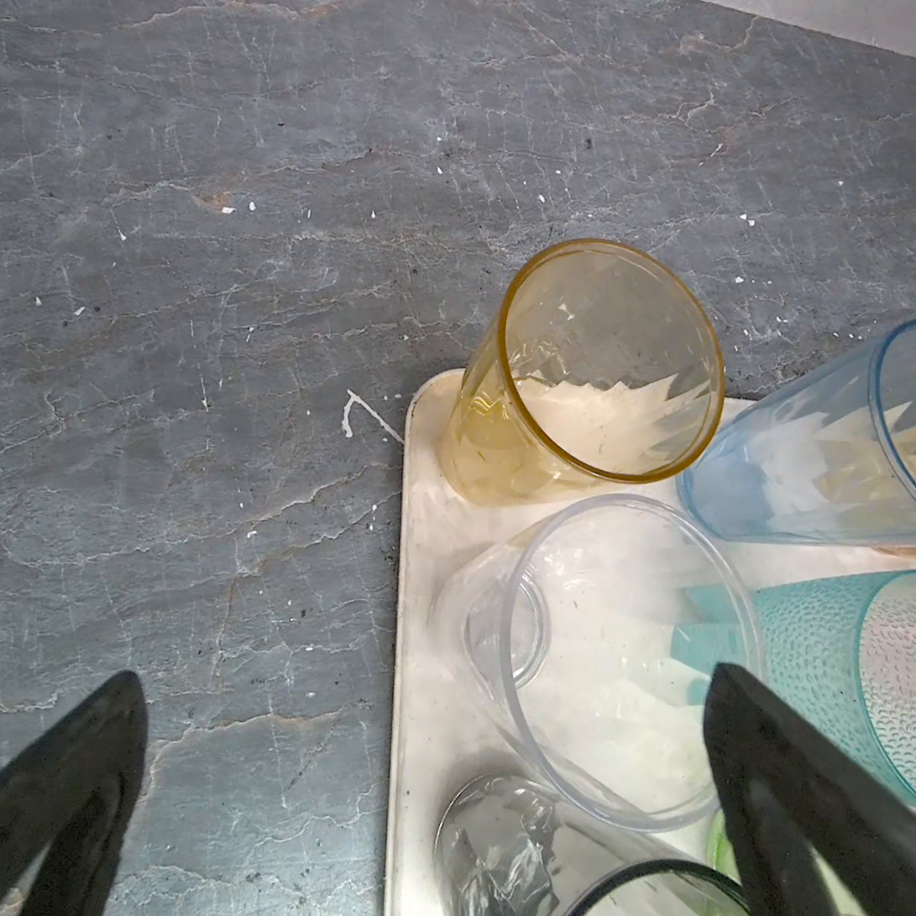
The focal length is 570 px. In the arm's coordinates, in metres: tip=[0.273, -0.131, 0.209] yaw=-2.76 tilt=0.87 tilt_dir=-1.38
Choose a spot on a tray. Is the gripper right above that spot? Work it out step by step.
Tray: at (448, 745)
Going straight down, the gripper lands at: (335, 659)
Error right in the image ~ 0.055 m
Error up in the image ~ -0.036 m
Image right, in the arm's axes = (cos(yaw), sin(yaw)) = (cos(-2.76), sin(-2.76)) = (-0.928, -0.372)
Image up, in the arm's axes = (-sin(yaw), cos(yaw)) = (0.372, -0.928)
Move = error right * image right + error up * image up = 0.055 * (-0.928, -0.372) + (-0.036) * (0.372, -0.928) = (-0.064, 0.013) m
Goal = tip + move = (0.273, -0.131) + (-0.064, 0.013) = (0.209, -0.118) m
Length of the move = sqrt((-0.064)**2 + 0.013**2) = 0.065 m
Lined up (within 0.02 m)? 0.065 >= 0.02, so no
